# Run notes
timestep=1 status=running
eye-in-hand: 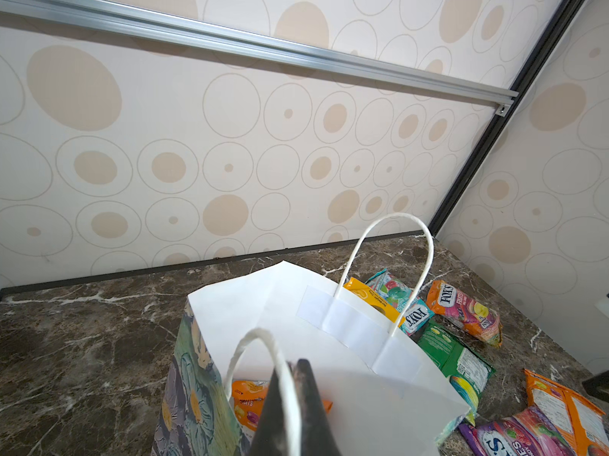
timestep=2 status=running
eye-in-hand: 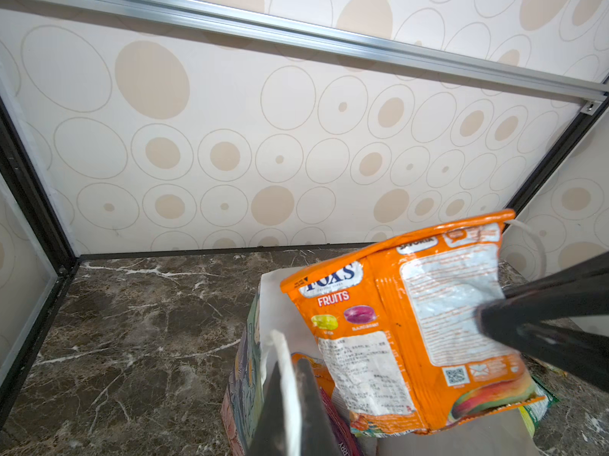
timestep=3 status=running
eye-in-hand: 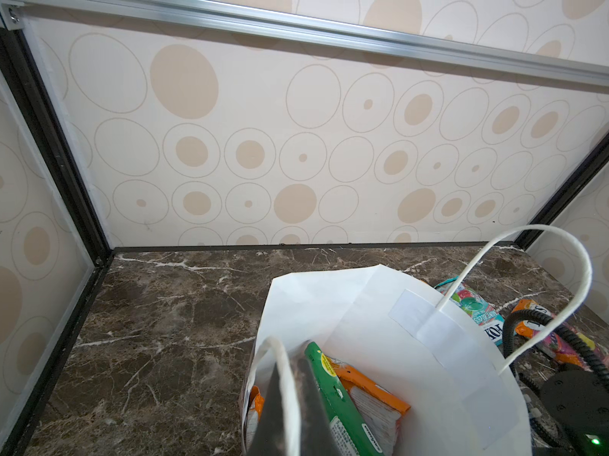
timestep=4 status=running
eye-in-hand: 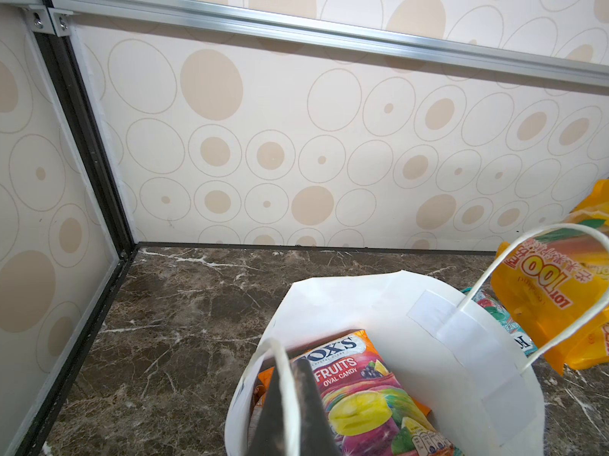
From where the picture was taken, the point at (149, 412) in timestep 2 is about 34.4 cm away.
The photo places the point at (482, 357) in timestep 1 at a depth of 56.8 cm.
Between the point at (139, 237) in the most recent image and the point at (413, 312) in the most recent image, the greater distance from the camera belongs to the point at (139, 237) in the most recent image.
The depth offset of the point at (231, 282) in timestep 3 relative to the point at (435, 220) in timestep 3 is -22.2 cm.
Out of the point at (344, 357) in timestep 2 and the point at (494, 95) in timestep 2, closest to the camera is the point at (344, 357) in timestep 2.
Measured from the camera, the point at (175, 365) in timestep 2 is 39.3 cm away.
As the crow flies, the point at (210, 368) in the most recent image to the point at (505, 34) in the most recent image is 72.7 cm.
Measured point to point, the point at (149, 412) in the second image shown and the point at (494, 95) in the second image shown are 85.9 cm apart.
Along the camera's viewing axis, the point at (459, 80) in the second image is 54.6 cm out.
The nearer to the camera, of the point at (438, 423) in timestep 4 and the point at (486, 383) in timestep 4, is the point at (486, 383) in timestep 4.
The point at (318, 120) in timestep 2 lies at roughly 51.3 cm from the camera.
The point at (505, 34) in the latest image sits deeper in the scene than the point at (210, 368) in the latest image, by 6.5 cm.
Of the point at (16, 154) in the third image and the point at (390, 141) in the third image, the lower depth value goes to the point at (16, 154) in the third image.
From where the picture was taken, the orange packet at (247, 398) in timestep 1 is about 32.2 cm away.
